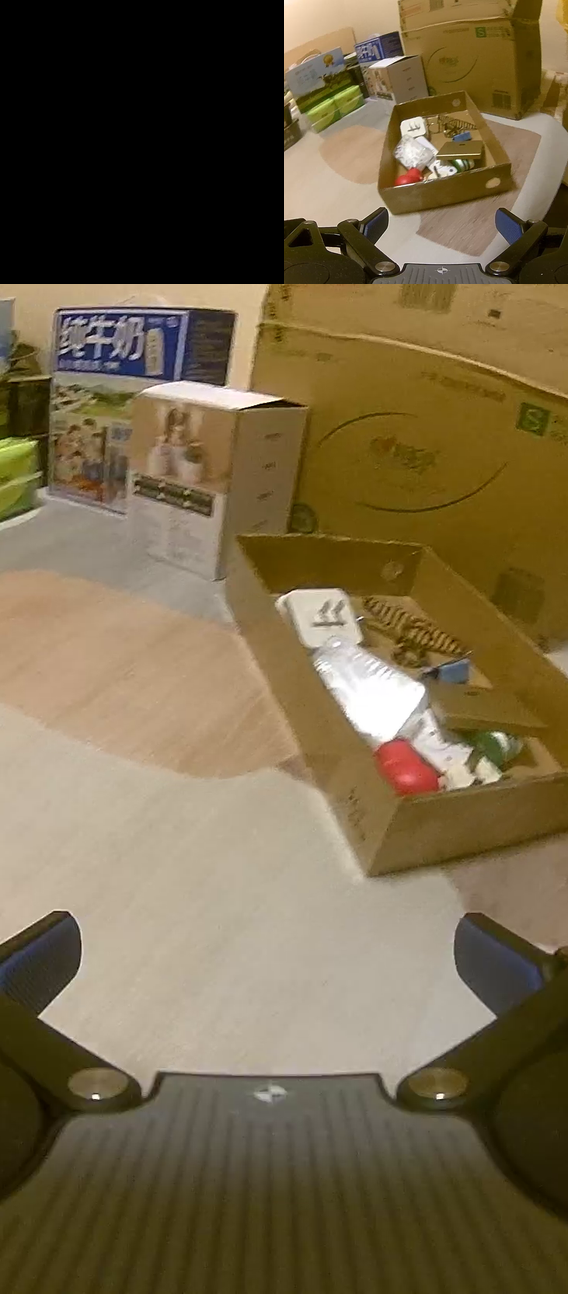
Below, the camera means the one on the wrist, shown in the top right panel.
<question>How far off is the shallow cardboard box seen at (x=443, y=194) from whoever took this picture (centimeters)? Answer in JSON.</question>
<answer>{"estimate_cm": 29.7}</answer>
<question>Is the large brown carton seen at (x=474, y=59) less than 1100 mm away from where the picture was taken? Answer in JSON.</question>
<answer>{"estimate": true}</answer>
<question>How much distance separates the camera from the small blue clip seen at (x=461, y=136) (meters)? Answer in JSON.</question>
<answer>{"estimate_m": 0.441}</answer>
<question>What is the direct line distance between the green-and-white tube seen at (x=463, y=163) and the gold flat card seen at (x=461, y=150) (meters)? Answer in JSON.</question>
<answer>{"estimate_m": 0.036}</answer>
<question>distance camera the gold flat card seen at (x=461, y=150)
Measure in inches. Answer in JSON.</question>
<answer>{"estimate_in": 15.0}</answer>
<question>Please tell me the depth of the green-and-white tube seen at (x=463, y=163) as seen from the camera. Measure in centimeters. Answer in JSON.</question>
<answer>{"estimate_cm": 35.4}</answer>
